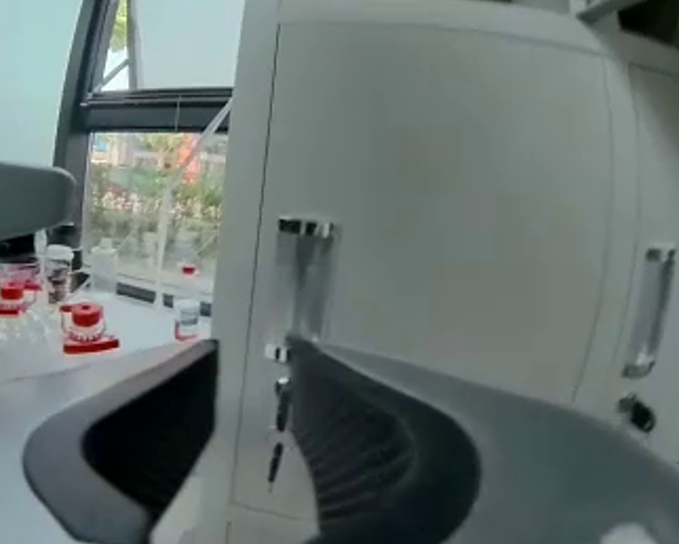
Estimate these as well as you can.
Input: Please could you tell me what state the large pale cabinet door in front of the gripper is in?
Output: The cabinet door is shut.
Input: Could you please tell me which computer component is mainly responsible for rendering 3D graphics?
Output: The graphics card (GPU)
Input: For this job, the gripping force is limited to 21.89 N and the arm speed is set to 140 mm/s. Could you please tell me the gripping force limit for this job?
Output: The gripping force is limited to 21.89 N.
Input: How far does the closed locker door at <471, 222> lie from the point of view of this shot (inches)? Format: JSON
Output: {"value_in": 8}
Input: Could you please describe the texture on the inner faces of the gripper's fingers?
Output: Ridged, with parallel grooves
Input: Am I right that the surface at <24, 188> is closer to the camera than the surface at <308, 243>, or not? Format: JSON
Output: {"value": true}
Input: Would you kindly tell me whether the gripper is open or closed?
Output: The gripper is open, with a gap between its two fingers.
